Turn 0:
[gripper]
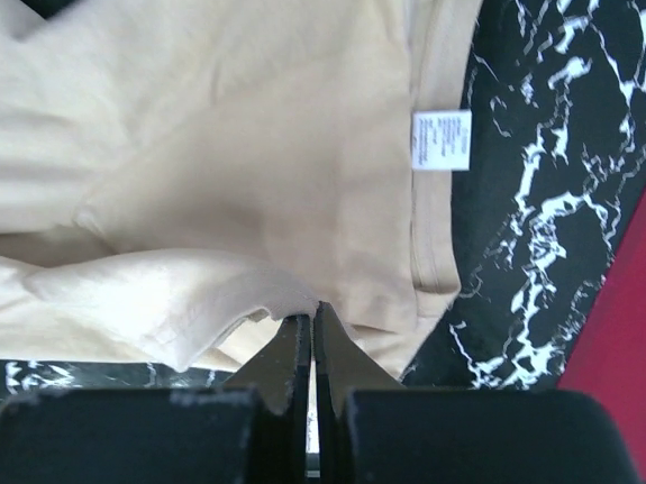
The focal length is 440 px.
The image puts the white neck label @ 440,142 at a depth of 24.4 cm.
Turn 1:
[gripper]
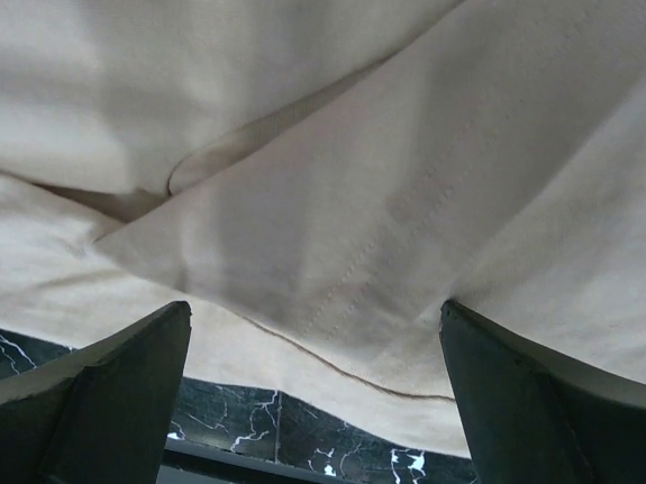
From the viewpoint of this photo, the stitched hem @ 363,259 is 14.1 cm away.
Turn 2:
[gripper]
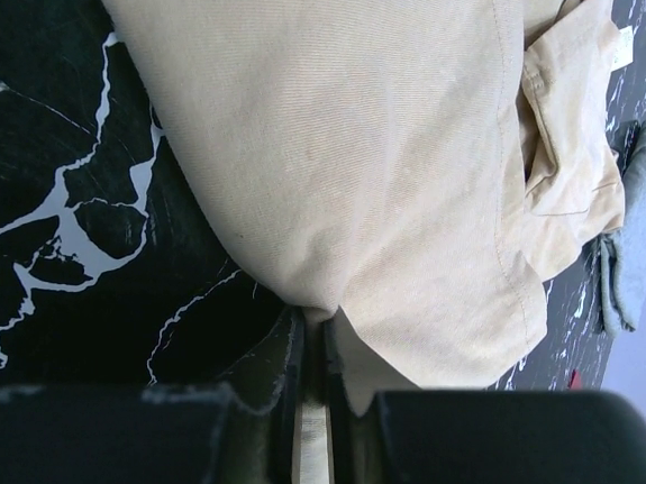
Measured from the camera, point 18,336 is 9.2 cm away.
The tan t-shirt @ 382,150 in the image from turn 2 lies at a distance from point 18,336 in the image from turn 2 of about 11.1 cm.
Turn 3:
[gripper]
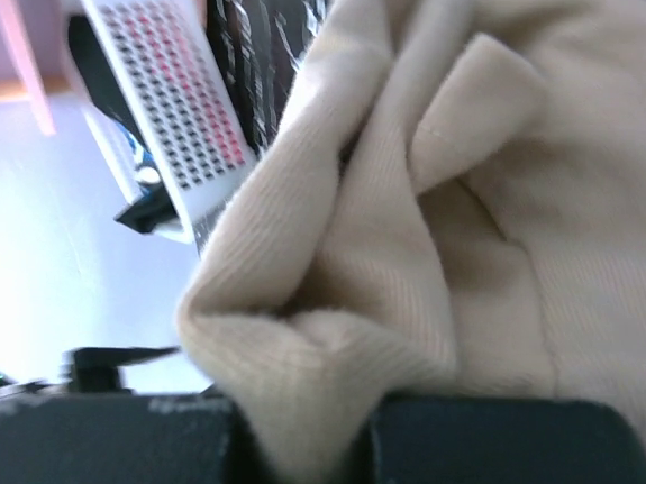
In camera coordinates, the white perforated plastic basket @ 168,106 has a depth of 39.6 cm.
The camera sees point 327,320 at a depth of 6.9 cm.
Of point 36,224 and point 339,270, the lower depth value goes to point 339,270.
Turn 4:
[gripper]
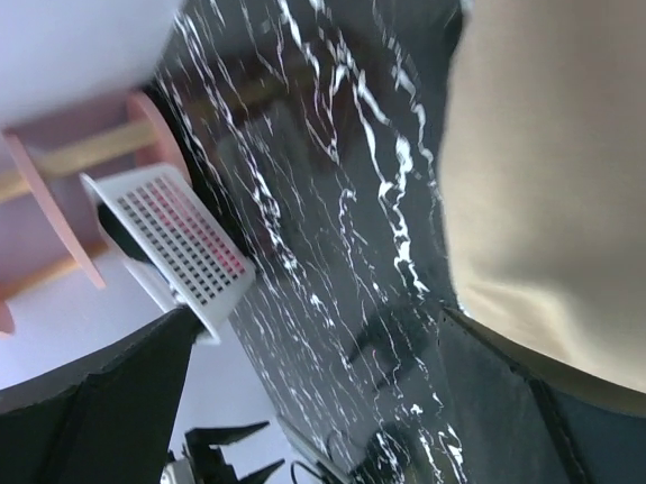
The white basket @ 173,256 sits 52.6 cm from the camera.
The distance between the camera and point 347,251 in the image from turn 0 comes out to 27.3 cm.
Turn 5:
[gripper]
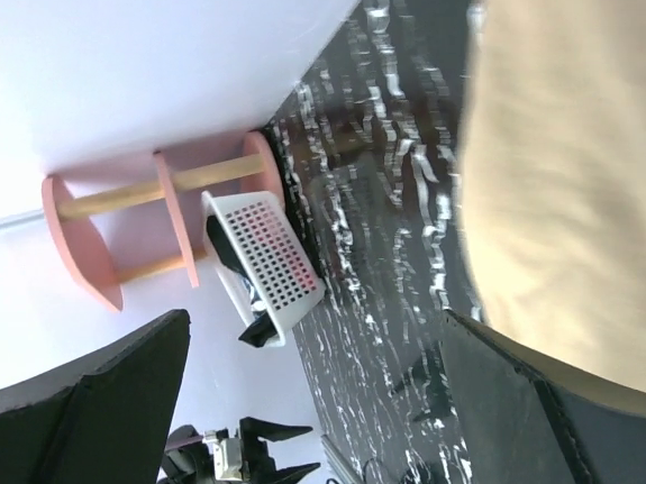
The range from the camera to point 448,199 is 33.8 cm.
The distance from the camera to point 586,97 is 17.9 cm.
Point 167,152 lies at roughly 73.6 cm from the camera.
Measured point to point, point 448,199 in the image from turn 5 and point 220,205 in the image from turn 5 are 39.3 cm apart.
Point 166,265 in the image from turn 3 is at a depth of 88.0 cm.
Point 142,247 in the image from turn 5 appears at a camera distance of 96.3 cm.
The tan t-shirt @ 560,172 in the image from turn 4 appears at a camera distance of 17.0 cm.
